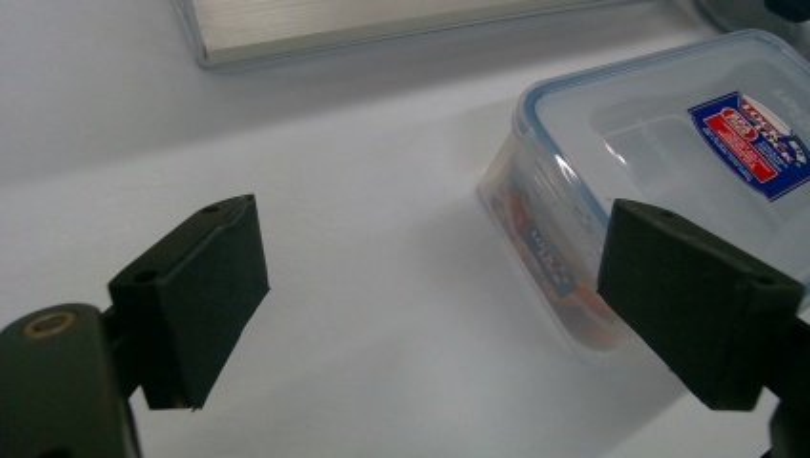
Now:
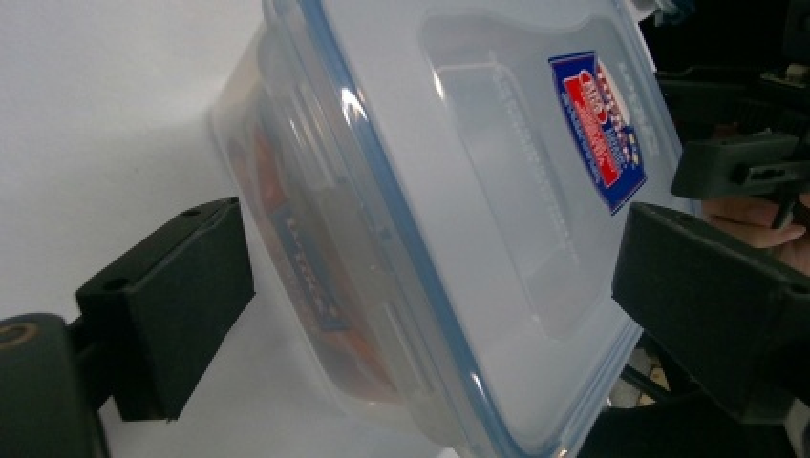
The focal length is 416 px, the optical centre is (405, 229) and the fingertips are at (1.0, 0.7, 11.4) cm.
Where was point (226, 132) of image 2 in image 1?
[489, 195]
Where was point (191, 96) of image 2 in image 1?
[466, 182]
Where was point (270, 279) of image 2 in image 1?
[520, 277]
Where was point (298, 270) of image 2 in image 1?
[541, 261]
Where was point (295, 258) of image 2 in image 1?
[538, 254]
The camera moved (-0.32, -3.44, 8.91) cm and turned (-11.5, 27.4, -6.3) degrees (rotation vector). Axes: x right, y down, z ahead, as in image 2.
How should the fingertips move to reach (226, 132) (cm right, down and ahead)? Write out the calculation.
Same point in image 1: (489, 195)
Lens distortion: small
Corrected for the turn = (489, 195) rotated by (11.5, -27.4, 6.3) degrees = (293, 104)
Disparity in x = 293 - 226 = 67 px
Pixels from centre = 293 - 405 = -112 px
Depth = (focal length × move right - pixels from centre × move ahead) / disparity = (416 × (-0.32) - (-112) × 8.91) / 67 = (-133.12 - (-997.92)) / 67 = 864.8 / 67 = 12.9 cm
Right of the camera = (x - centre x) × depth / focal length = (226 - 405) × 12.9 / 416 = -5.6 cm
Down from the camera = (y - centre y) × depth / focal length = (132 - 229) × 12.9 / 416 = -3.0 cm
Offset = (right, down, depth) - fingertips = (-5.6, -3.0, 12.9) - (1.0, 0.7, 11.4) = (-6.6, -3.7, 1.5) cm
Between the fingers? no
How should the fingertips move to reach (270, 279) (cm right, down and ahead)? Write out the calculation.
Same point in image 1: (520, 277)
Lens distortion: small
Corrected for the turn = (520, 277) rotated by (11.5, -27.4, 6.3) degrees = (315, 193)
Disparity in y = 193 - 279 = -86 px
Pixels from centre = 193 - 229 = -36 px
Depth = (focal length × move down - pixels from centre × move ahead) / disparity = (416 × (-3.44) - (-36) × 8.91) / (-86) = (-1431.04 - (-320.76)) / (-86) = -1110.28 / (-86) = 12.9 cm
Right of the camera = (x - centre x) × depth / focal length = (270 - 405) × 12.9 / 416 = -4.2 cm
Down from the camera = (y - centre y) × depth / focal length = (279 - 229) × 12.9 / 416 = 1.6 cm
Offset = (right, down, depth) - fingertips = (-4.2, 1.6, 12.9) - (1.0, 0.7, 11.4) = (-5.2, 0.9, 1.5) cm
Between the fingers? no
